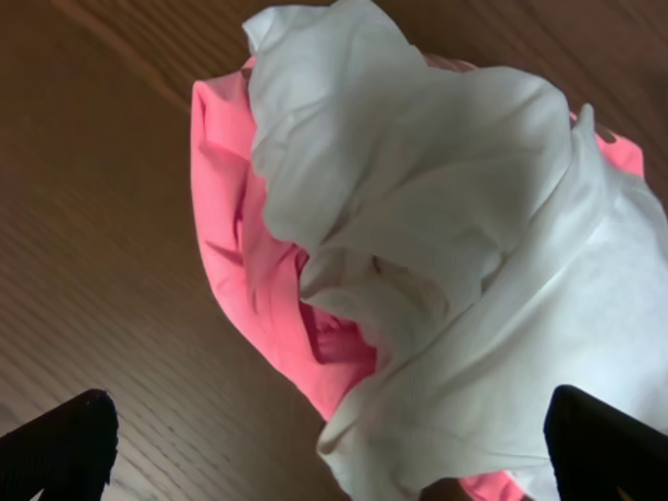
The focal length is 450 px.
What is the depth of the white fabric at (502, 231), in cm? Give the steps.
True size ≈ 18.7 cm
Endpoints: (301, 279), (655, 196)
Size in pixels = √((655 − 301)² + (279 − 196)²) = 364 px
Depth = focal length × true size ÷ size in pixels = 450 × 18.7 ÷ 364 = 23.1 cm
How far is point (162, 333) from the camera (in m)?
0.258
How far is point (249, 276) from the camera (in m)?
0.242
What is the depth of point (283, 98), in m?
0.238
